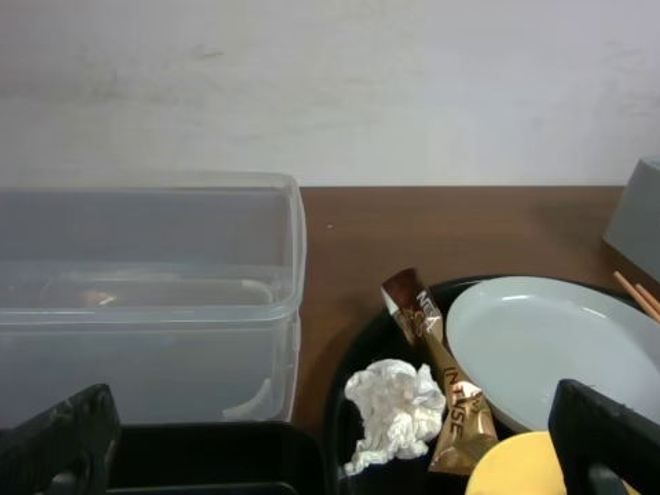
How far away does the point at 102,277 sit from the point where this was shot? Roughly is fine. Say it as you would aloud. Sixteen inches
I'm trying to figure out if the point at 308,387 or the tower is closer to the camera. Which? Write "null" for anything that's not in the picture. null
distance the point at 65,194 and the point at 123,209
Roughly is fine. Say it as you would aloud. Two inches
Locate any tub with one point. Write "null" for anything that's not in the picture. 103,288
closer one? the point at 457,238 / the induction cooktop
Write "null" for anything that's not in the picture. null
